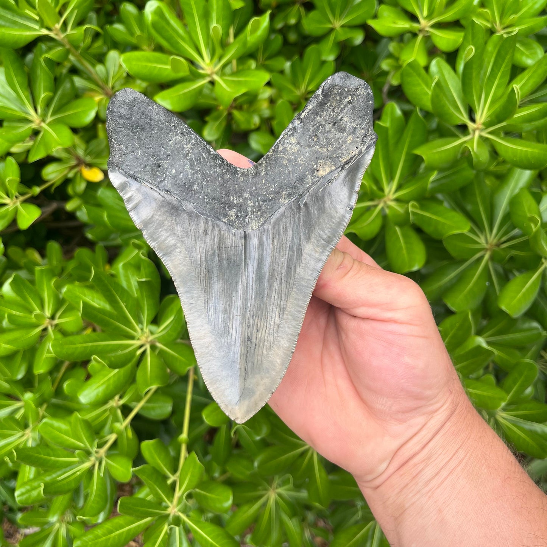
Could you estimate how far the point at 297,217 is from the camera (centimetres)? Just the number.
26.5
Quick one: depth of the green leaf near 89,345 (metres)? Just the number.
0.319
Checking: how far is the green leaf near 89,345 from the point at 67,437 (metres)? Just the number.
0.056
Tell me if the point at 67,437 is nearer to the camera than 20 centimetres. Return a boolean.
false
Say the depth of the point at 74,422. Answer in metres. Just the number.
0.322
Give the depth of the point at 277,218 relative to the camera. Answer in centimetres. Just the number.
26.7
